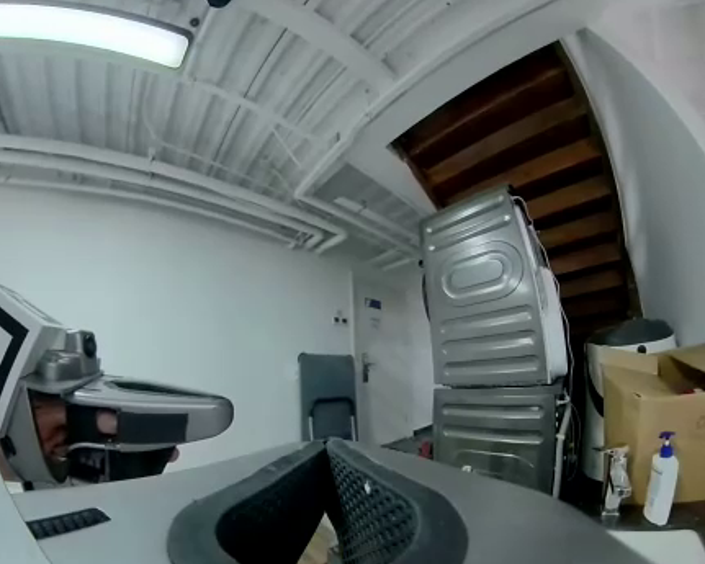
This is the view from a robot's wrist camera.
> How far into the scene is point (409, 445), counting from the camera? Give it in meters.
2.549 m
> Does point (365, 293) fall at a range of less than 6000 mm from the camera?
yep
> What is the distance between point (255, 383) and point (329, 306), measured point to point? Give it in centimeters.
112.5 cm
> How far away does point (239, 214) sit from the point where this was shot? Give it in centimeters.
208.6 cm
